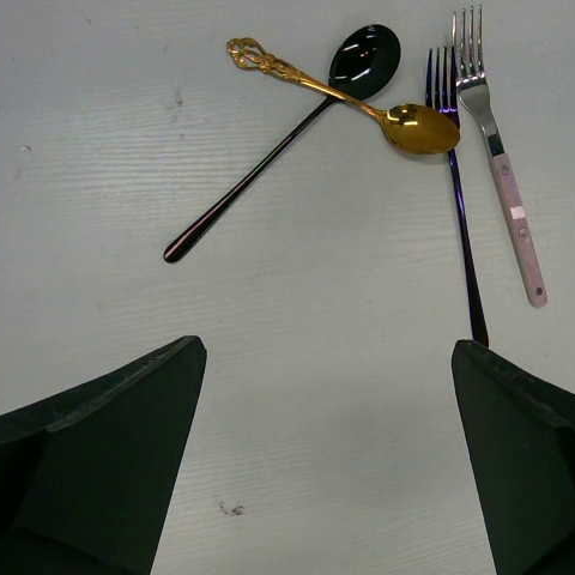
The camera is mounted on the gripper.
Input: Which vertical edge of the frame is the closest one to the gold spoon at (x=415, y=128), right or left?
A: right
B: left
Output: A
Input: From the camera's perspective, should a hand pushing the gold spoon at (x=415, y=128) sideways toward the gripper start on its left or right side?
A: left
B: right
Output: B
